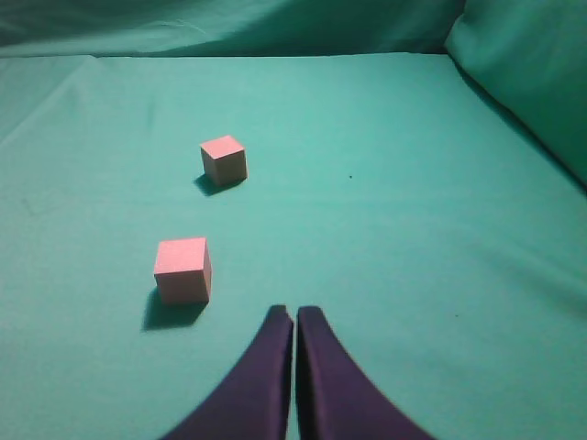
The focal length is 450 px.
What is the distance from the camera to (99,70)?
628 millimetres

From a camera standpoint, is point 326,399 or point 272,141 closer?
point 326,399

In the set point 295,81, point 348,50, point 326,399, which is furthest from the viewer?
point 348,50

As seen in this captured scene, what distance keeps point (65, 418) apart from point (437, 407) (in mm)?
189

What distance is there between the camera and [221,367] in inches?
9.94

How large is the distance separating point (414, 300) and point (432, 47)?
0.48 metres

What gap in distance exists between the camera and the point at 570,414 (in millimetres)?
226

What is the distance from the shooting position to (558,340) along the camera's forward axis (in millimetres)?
260

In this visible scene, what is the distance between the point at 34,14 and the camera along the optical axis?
686 mm

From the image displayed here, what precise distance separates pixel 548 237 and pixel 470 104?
0.22 m

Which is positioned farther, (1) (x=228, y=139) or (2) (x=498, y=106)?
(2) (x=498, y=106)

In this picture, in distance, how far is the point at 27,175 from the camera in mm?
417

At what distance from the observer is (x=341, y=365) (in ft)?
0.28

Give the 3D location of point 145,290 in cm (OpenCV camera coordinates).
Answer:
(-10.0, 5.8, 30.0)

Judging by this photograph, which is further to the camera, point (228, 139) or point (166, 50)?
point (166, 50)

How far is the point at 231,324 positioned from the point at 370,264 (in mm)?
104

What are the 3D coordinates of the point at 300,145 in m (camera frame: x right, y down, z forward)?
(0.005, -0.058, 0.448)

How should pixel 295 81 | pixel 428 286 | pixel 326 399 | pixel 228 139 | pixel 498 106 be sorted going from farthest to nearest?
pixel 295 81
pixel 498 106
pixel 228 139
pixel 428 286
pixel 326 399

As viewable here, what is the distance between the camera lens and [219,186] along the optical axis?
0.40 meters

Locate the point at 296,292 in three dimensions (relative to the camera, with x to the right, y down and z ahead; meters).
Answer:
(0.001, 0.059, 0.295)

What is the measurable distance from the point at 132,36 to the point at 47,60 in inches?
5.04

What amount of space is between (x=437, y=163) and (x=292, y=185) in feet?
0.45

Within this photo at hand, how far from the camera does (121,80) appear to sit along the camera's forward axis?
59.8cm
